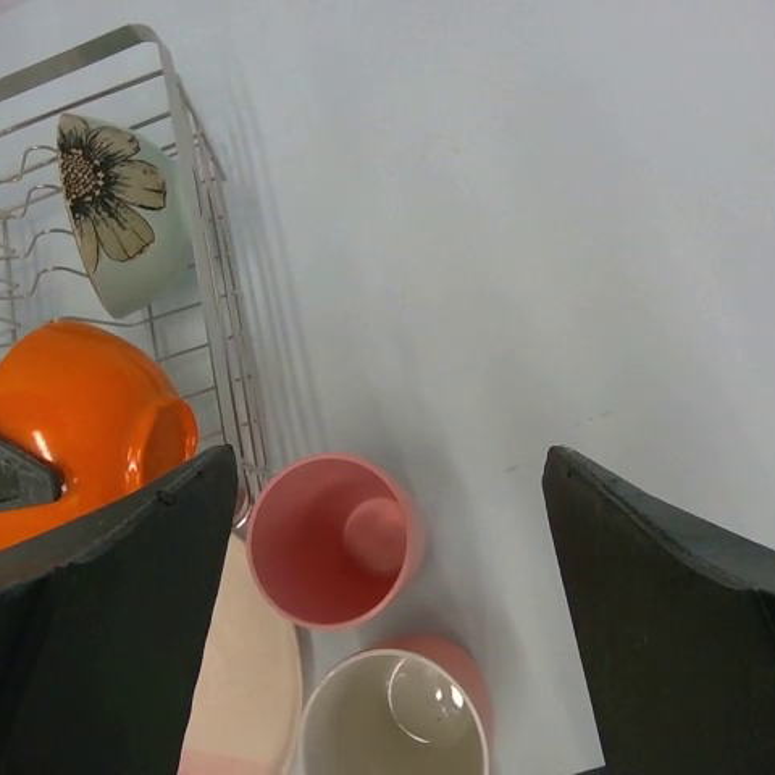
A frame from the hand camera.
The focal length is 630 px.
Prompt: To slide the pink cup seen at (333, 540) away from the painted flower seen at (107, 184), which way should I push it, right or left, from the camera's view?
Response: right

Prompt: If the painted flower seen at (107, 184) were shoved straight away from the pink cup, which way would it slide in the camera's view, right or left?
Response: left

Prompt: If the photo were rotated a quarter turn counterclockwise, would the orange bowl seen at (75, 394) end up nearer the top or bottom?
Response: bottom

